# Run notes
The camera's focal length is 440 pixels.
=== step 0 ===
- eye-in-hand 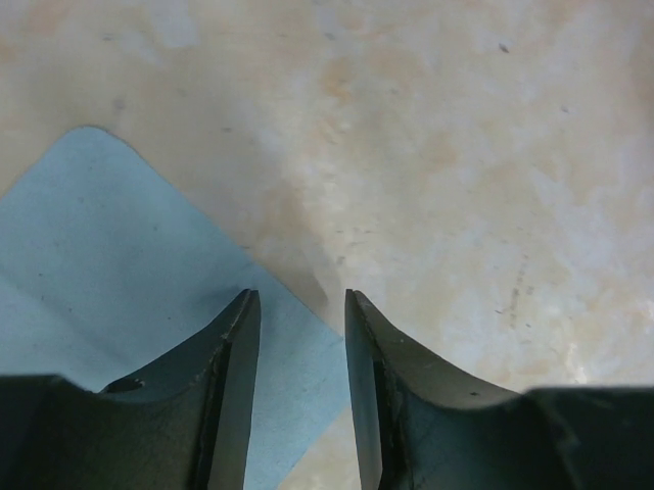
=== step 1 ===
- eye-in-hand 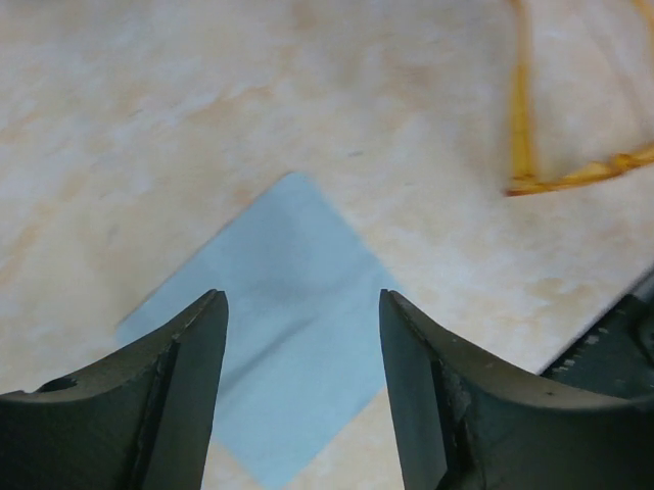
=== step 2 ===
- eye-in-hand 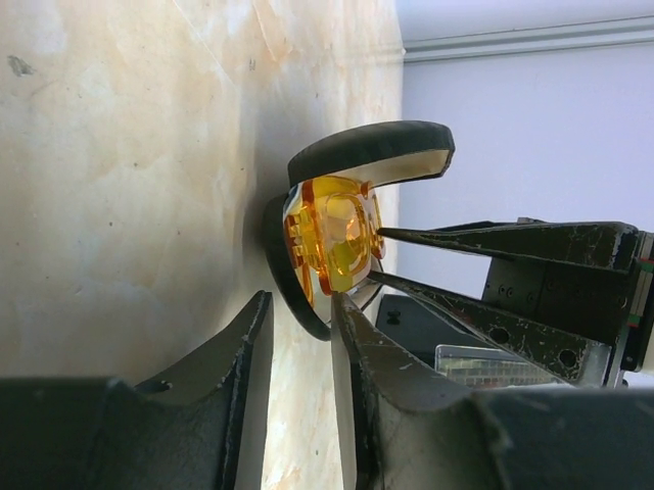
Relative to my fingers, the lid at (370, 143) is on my right.
